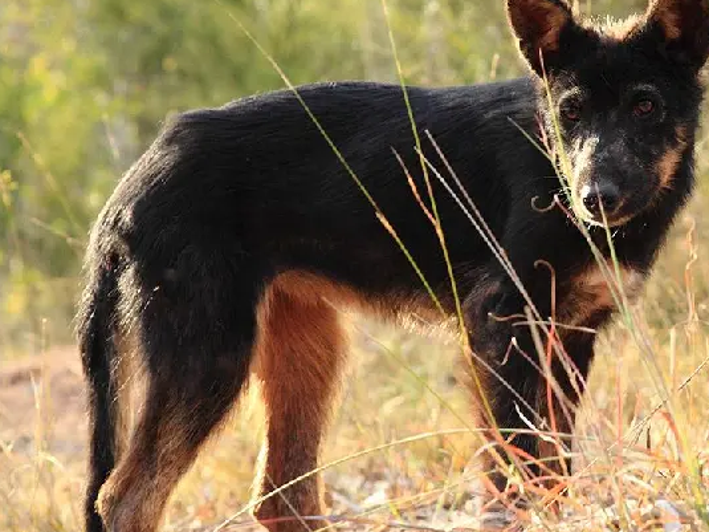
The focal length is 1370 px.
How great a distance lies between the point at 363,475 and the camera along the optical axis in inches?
250

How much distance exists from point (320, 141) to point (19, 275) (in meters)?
7.47

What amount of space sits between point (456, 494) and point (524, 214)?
107 cm

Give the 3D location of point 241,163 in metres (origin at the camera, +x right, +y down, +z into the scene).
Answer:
(-0.39, -0.35, 4.80)

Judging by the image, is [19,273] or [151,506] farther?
[19,273]

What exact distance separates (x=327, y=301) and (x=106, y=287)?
79 centimetres

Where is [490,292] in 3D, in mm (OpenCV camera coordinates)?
(458, 89, 4581)

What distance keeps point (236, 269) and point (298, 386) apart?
73cm

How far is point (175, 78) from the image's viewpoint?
14983 millimetres

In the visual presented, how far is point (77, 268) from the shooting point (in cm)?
1569

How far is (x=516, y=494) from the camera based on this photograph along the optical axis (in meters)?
4.20

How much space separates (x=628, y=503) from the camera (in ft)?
10.2

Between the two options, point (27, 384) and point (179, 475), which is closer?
point (179, 475)

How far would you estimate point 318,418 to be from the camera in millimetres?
5244

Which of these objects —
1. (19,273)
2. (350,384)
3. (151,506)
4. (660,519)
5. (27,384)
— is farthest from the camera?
(19,273)

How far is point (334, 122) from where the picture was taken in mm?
4912

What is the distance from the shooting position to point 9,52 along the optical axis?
815 inches

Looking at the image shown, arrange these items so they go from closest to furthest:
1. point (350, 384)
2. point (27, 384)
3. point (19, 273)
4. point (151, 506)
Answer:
point (151, 506) → point (350, 384) → point (27, 384) → point (19, 273)

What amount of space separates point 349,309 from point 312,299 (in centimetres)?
15

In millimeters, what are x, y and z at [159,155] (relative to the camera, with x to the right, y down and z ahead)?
(-679, -384, 4850)

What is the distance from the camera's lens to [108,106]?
14284 mm

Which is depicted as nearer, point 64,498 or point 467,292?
point 467,292

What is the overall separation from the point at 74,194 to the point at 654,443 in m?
11.9
